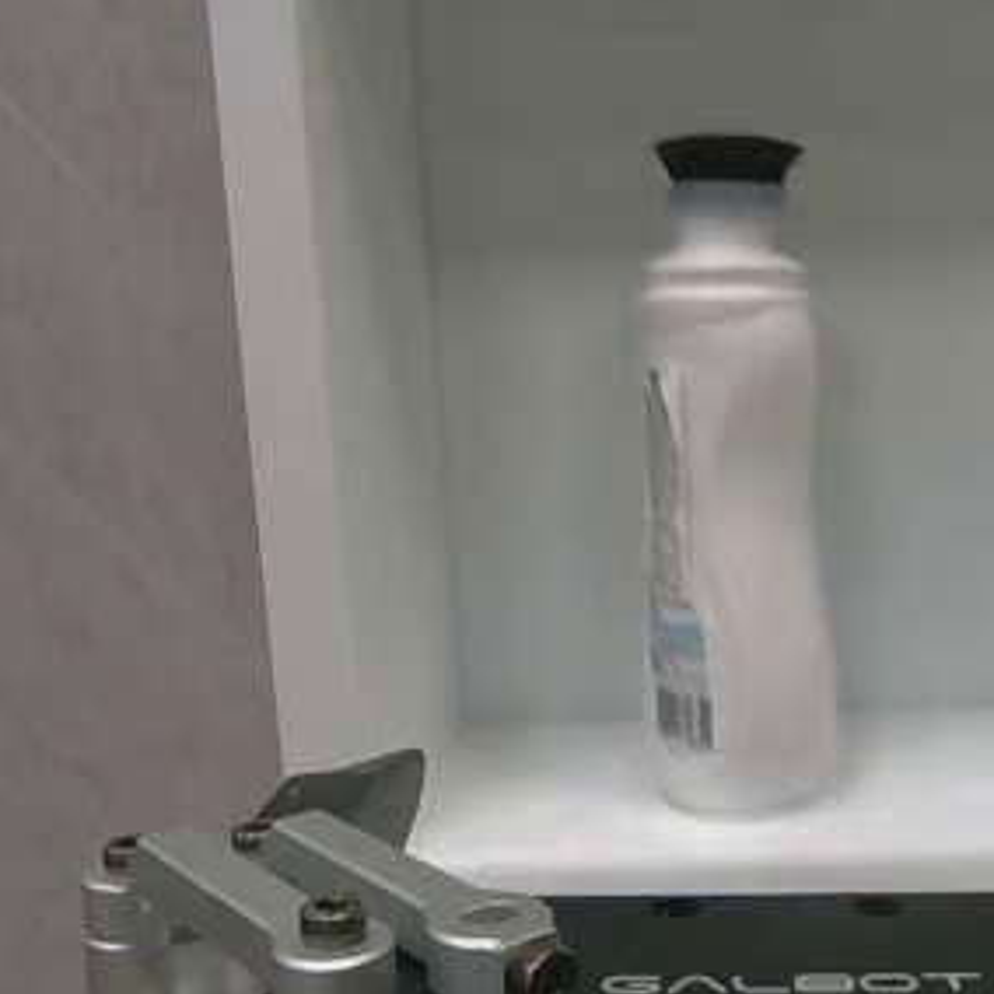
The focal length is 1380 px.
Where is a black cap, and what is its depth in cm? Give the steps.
Position in the image: (729, 159)
Edge pixels: (663, 159), (796, 159)
Span in the image = 796 - 663 = 133 px
True span ≈ 2.9 cm
Depth = focal length * true span / span in the image = 1380 * 2.9 / 133 = 30.1 cm
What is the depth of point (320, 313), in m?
0.273
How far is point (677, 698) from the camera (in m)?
0.304
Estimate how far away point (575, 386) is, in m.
0.366
